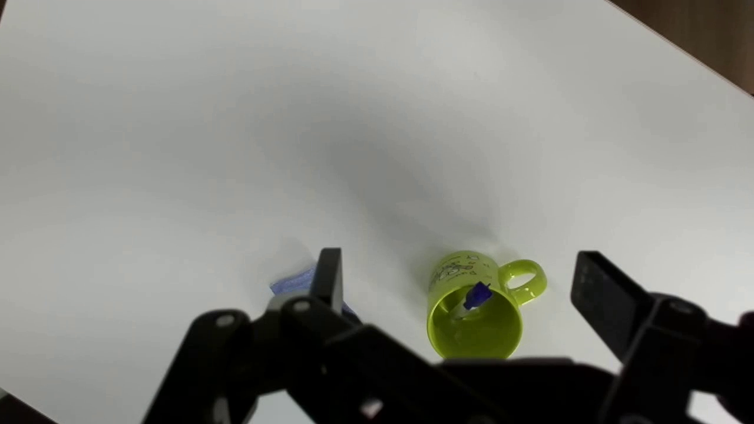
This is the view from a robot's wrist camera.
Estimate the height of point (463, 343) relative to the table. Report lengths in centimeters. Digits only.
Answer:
6.0
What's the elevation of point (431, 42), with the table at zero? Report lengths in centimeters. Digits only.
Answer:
0.0
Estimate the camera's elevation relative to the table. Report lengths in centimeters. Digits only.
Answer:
46.4
